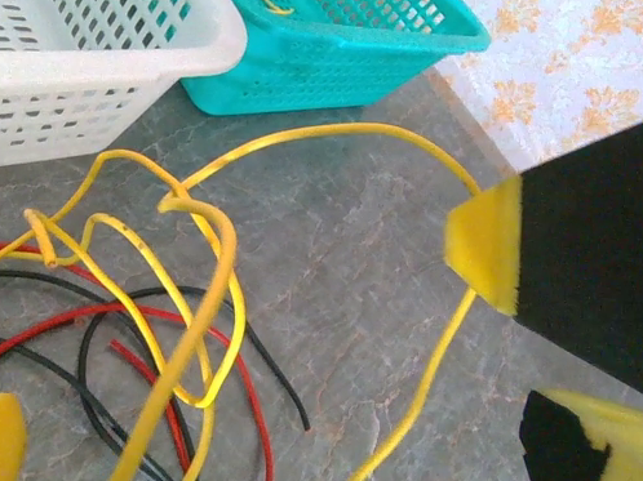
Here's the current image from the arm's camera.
Prompt: Between saying the white basket at (18, 38) is on the photo's right and saying it is on the photo's left, which is accurate, the first or the second?
Response: the second

Prompt: Is the white basket at (18, 38) farther from the right or left edge of the photo?
Response: right

